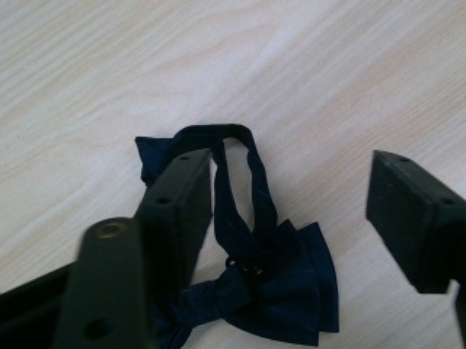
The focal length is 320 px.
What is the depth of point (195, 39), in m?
0.167
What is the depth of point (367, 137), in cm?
15.3
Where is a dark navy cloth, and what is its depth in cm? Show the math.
Location: (271, 294)
Opposite edges: (227, 125), (248, 331)
Size in pixels = sqrt((248 - 227)^2 + (331 - 125)^2) = 207 px
Actual size ≈ 8.9 cm
Distance from the camera = focal length * actual size / size in pixels = 320 * 8.9 / 207 = 13.8 cm
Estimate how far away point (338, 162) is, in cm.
15.2
